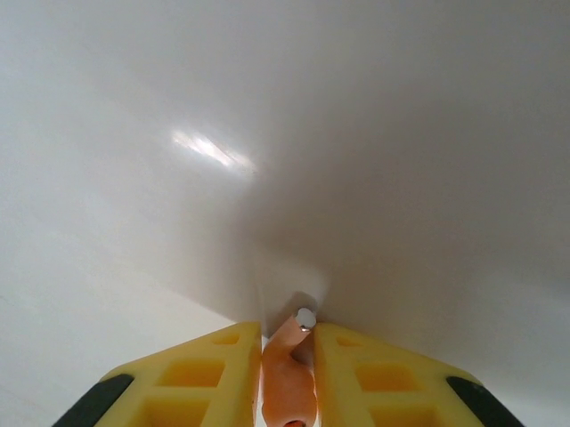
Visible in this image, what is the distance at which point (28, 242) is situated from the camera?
10.4cm

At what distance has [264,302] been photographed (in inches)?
3.54

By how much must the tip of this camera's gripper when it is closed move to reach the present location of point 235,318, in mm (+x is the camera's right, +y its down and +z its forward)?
(-15, -5, 3)

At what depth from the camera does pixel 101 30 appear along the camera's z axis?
0.212ft

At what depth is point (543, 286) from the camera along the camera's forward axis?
0.07 m

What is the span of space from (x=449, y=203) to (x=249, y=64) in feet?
0.14

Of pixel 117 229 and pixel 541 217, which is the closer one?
pixel 541 217

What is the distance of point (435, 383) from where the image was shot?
61 millimetres

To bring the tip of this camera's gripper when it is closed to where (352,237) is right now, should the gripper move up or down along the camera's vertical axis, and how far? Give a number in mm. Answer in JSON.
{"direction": "up", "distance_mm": 29}

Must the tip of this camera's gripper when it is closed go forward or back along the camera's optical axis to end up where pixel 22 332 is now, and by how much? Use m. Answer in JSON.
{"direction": "forward", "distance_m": 0.040}

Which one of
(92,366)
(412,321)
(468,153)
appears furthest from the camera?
(92,366)

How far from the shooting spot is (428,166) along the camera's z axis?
62 millimetres

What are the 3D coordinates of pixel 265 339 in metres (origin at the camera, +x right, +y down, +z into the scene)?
(-0.005, 0.036, 0.097)

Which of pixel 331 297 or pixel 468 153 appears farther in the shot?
pixel 331 297

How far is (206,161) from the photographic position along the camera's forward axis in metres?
0.07

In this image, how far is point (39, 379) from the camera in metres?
0.15

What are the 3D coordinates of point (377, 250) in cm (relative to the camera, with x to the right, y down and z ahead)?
(2.0, 0.8, 7.3)

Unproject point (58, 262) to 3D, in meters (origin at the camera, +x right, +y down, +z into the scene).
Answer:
(-0.068, 0.015, 0.105)

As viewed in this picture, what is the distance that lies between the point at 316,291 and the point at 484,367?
0.144ft

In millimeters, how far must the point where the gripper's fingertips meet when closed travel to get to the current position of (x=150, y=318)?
44

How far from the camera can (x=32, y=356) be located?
142mm

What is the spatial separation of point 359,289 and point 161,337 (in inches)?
2.66

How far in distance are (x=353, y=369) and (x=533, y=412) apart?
5.5cm

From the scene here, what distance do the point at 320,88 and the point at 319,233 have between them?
3.0 centimetres

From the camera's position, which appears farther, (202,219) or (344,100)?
(202,219)

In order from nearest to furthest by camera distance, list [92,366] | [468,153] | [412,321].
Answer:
1. [468,153]
2. [412,321]
3. [92,366]
